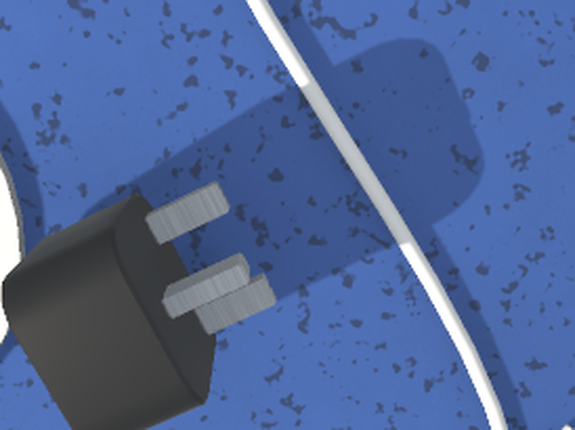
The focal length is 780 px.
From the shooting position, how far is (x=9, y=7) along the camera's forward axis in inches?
6.31

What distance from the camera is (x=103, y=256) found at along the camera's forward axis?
0.429 feet

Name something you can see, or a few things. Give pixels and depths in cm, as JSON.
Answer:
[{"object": "charger", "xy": [126, 315], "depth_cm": 13.1}]

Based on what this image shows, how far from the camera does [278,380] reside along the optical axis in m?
0.18

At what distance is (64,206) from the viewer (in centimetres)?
17.0

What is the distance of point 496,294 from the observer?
0.18 meters
